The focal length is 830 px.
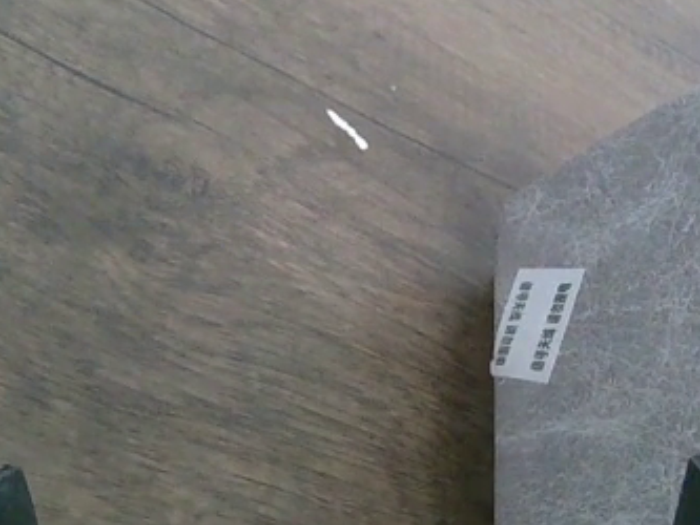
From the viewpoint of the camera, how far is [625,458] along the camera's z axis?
0.483 feet

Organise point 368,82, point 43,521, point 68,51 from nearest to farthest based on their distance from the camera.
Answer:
1. point 43,521
2. point 68,51
3. point 368,82

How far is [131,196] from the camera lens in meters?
0.178

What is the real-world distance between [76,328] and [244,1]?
11.3cm

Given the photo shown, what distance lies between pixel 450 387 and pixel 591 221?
2.10 inches

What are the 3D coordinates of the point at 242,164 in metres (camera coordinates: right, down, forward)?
(-0.026, -0.024, 0.200)

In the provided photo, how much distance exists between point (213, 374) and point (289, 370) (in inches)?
0.71

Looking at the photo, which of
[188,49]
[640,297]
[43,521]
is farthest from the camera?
[188,49]

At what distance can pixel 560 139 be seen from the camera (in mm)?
283

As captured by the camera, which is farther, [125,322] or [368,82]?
[368,82]

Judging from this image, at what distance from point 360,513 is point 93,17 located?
0.426 ft

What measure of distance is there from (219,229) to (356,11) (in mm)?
103

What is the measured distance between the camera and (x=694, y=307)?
150 mm

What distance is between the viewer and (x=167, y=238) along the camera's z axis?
0.178m

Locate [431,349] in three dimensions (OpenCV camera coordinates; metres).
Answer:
(0.020, 0.021, 0.205)

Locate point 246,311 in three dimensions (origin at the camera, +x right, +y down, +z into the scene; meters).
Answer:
(-0.022, 0.011, 0.180)

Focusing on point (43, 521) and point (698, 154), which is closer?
point (43, 521)

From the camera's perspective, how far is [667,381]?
0.482ft

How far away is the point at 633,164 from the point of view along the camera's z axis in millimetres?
179

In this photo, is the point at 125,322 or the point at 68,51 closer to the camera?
the point at 125,322

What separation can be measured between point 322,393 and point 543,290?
2.12 inches

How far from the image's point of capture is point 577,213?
0.187 meters

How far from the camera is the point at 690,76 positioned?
1.219ft
